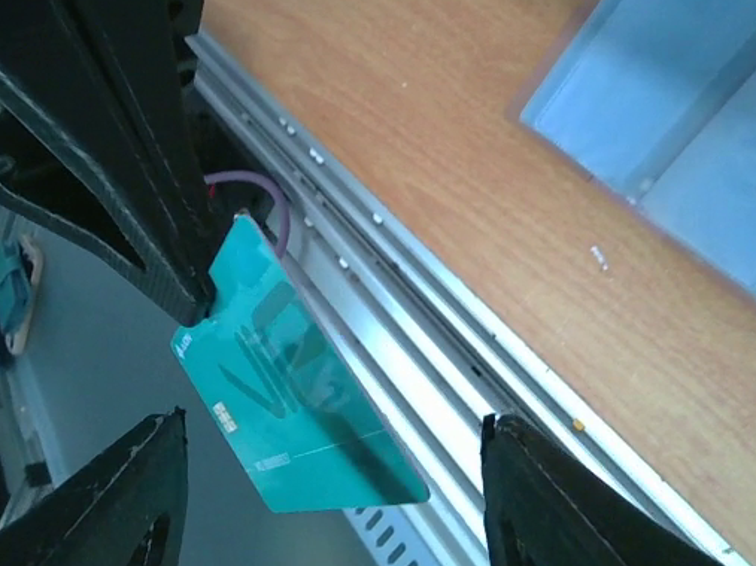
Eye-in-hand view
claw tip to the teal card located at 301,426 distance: 1.9 centimetres.
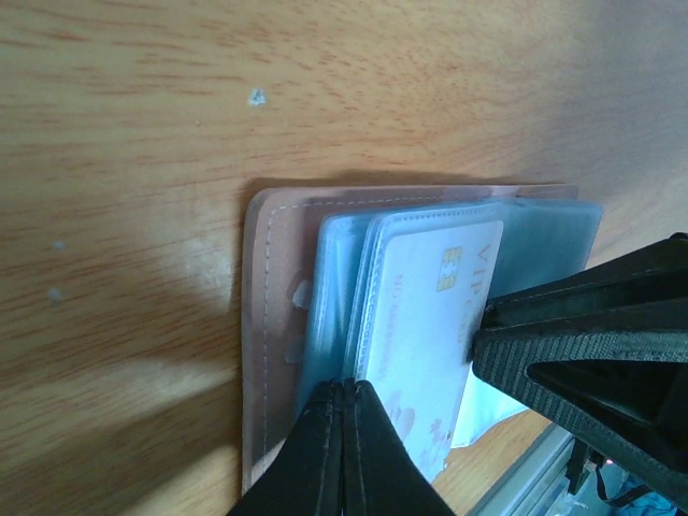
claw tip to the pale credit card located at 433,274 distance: 3.7 centimetres.
